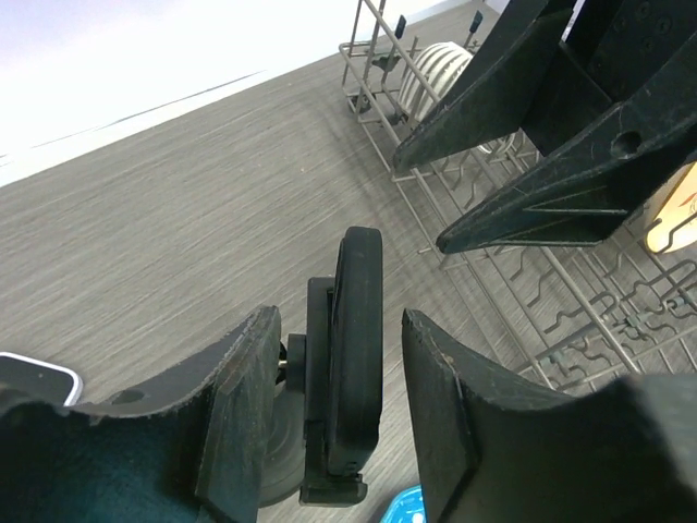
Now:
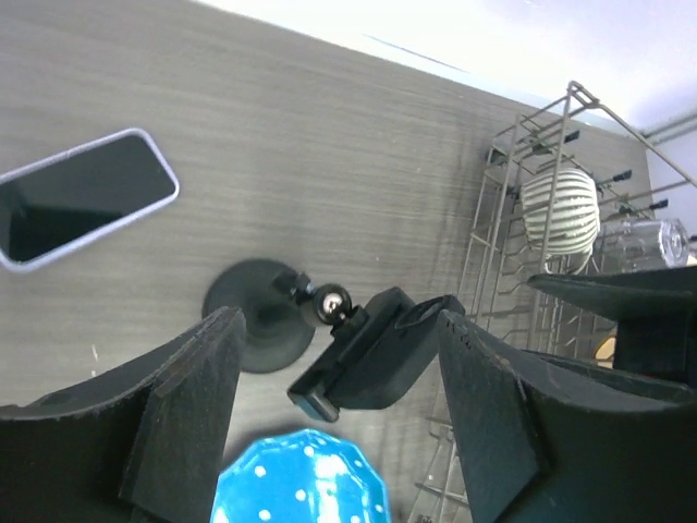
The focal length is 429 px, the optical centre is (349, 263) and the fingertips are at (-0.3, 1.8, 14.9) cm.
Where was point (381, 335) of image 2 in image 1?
[331, 345]
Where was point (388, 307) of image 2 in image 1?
[322, 306]
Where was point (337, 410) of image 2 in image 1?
[356, 483]
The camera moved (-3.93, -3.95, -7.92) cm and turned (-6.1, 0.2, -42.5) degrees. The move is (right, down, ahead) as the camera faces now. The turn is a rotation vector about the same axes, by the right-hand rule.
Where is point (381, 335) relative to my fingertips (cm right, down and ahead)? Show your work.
Same point in image 1: (331, 345)
Lens distortion: small
Without the rotation = (331, 345) rotated by (6.1, -0.2, 42.5) degrees = (296, 269)
Shift in x = 296 − 381 = -85 px
Pixels from centre = 296 − 349 = -53 px
Depth = (focal length × move right − pixels from centre × move ahead) ÷ shift = (429 × (-3.93) − (-53) × (-7.92)) ÷ (-85) = (-1685.97 − 419.76) ÷ (-85) = -2105.73 ÷ (-85) = 24.8 cm
Right of the camera = (x − centre x) × depth ÷ focal length = (381 − 349) × 24.8 ÷ 429 = 1.8 cm
Down from the camera = (y − centre y) × depth ÷ focal length = (335 − 263) × 24.8 ÷ 429 = 4.2 cm
From the fingertips = (right, down, depth) − fingertips = (1.8, 4.2, 24.8) − (-0.3, 1.8, 14.9) = (2.1, 2.4, 9.9) cm
Between the fingers? no
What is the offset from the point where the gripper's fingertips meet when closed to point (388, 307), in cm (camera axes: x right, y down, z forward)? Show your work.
Same point in image 1: (322, 306)
Lens distortion: small
Without the rotation = (322, 306) rotated by (6.1, -0.2, 42.5) degrees = (315, 234)
Shift in x = 315 − 388 = -73 px
Pixels from centre = 315 − 349 = -34 px
Depth = (focal length × move right − pixels from centre × move ahead) ÷ shift = (429 × (-3.93) − (-34) × (-7.92)) ÷ (-73) = (-1685.97 − 269.28) ÷ (-73) = -1955.25 ÷ (-73) = 26.8 cm
Right of the camera = (x − centre x) × depth ÷ focal length = (388 − 349) × 26.8 ÷ 429 = 2.4 cm
Down from the camera = (y − centre y) × depth ÷ focal length = (307 − 263) × 26.8 ÷ 429 = 2.7 cm
From the fingertips = (right, down, depth) − fingertips = (2.4, 2.7, 26.8) − (-0.3, 1.8, 14.9) = (2.7, 0.9, 11.9) cm
Between the fingers? no
